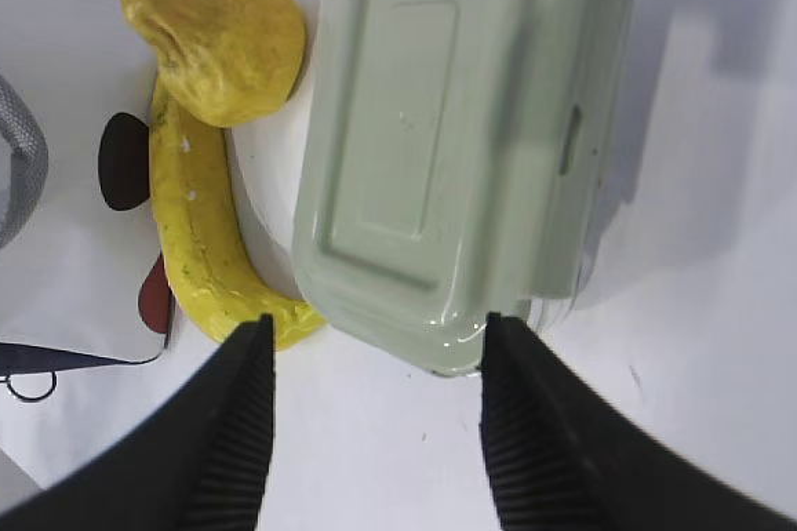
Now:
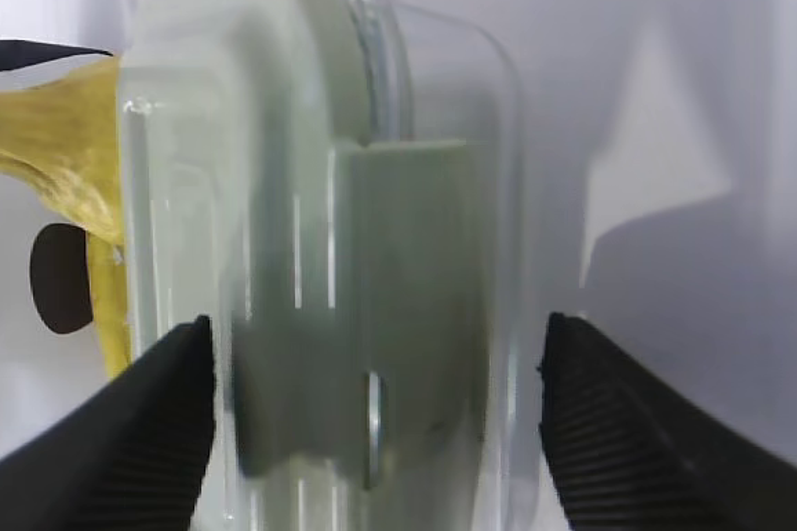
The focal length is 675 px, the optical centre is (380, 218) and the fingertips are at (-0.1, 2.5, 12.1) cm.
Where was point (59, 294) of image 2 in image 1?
[119, 178]
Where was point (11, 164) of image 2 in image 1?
[158, 33]
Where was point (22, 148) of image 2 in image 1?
[175, 21]
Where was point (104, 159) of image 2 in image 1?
[234, 43]
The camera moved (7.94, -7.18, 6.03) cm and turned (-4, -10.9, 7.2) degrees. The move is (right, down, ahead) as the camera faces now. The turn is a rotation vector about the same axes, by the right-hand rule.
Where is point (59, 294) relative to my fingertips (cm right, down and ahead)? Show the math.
Same point in image 1: (119, 178)
Lens distortion: small
Corrected for the turn = (119, 178) rotated by (4, 10.9, -7.2) degrees = (251, 158)
Parallax in x = 251 - 59 = 192 px
Pixels from centre = 251 - 380 = -129 px
Depth = (focal length * move right - pixels from centre * move ahead) / parallax = (675 * 7.94 - (-129) * 6.03) / 192 = (5359.5 - (-777.87)) / 192 = 6137.37 / 192 = 32.0 cm
Right of the camera ~ -15.1 cm
Down from the camera ~ 3.5 cm
Offset = (right, down, depth) - fingertips = (-15.1, 3.5, 32.0) - (-0.1, 2.5, 12.1) = (-15.0, 1.0, 19.9) cm
Between the fingers? no
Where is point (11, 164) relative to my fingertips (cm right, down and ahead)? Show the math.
Same point in image 1: (158, 33)
Lens distortion: small
Corrected for the turn = (158, 33) rotated by (4, 10.9, -7.2) degrees = (267, 12)
Parallax in x = 267 - 11 = 256 px
Pixels from centre = 267 - 380 = -113 px
Depth = (focal length * move right - pixels from centre * move ahead) / parallax = (675 * 7.94 - (-113) * 6.03) / 256 = (5359.5 - (-681.39)) / 256 = 6040.89 / 256 = 23.6 cm
Right of the camera = (x - centre x) * depth / focal length = (11 - 380) * 23.6 / 675 = -12.9 cm
Down from the camera = (y - centre y) * depth / focal length = (164 - 218) * 23.6 / 675 = -1.9 cm
Offset = (right, down, depth) - fingertips = (-12.9, -1.9, 23.6) - (-0.1, 2.5, 12.1) = (-12.8, -4.4, 11.5) cm
Between the fingers? no
